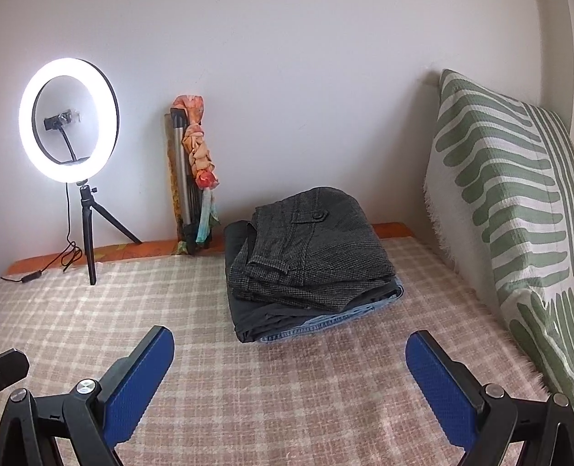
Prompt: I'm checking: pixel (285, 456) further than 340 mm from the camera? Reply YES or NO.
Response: NO.

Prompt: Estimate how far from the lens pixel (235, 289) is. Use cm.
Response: 39.0 cm.

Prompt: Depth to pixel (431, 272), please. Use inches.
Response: 20.4 in.

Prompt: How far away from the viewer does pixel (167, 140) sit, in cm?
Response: 52.9 cm.

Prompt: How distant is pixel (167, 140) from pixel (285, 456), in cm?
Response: 58.2 cm.

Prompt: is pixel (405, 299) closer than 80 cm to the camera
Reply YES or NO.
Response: YES.

